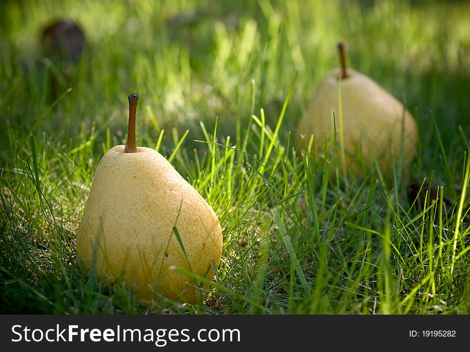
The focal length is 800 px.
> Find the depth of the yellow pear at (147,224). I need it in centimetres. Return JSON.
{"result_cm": 39.5}
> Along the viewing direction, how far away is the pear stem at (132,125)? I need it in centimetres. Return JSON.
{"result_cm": 41.1}
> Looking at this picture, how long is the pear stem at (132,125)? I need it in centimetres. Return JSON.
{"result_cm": 3.0}
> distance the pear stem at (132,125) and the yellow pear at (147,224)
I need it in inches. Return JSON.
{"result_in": 2.1}
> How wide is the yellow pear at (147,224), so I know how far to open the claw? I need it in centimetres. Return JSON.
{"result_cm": 6.8}
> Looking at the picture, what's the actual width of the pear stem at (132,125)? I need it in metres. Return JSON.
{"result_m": 0.004}
